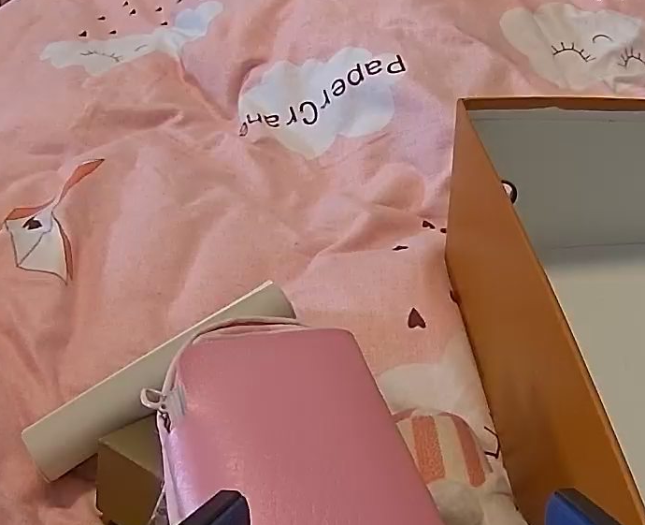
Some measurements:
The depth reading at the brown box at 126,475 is 11.9 in.
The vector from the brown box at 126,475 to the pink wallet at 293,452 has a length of 5.1 in.
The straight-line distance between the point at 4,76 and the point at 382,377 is 24.3 in.
